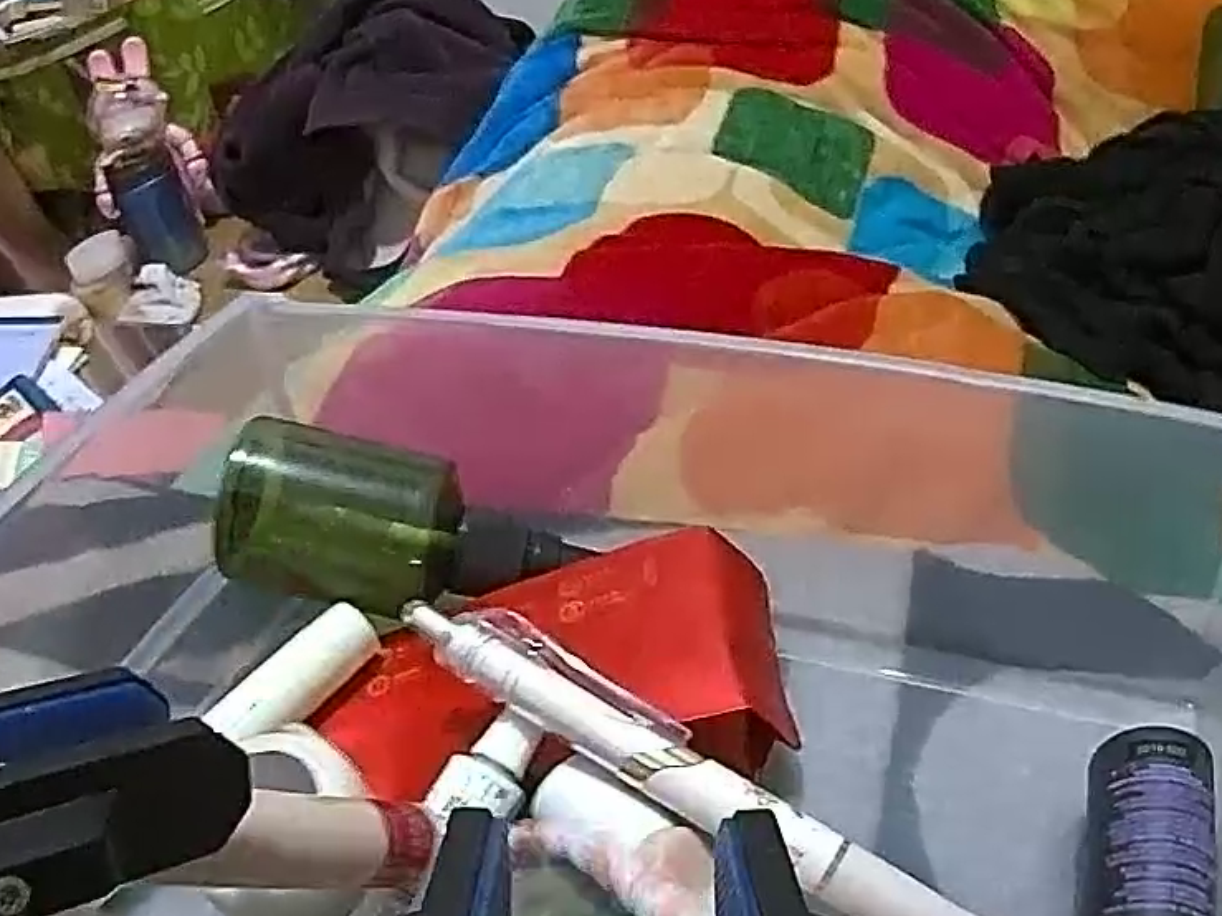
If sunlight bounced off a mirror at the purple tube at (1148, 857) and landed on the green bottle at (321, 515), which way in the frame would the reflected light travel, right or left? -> left
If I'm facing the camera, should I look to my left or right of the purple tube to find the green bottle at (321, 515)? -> right
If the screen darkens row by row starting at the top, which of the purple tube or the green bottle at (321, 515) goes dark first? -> the green bottle
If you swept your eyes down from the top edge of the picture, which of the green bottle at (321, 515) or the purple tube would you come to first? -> the green bottle
